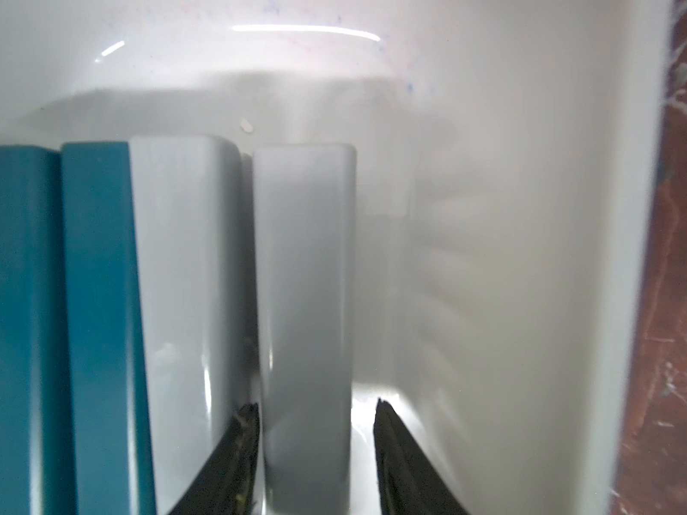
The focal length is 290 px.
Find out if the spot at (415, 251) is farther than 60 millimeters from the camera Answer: yes
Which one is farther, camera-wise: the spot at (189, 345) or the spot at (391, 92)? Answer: spot at (391, 92)
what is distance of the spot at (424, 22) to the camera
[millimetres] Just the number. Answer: 97
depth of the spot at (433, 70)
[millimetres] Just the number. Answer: 100
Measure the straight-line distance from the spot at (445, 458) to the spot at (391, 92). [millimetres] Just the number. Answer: 129
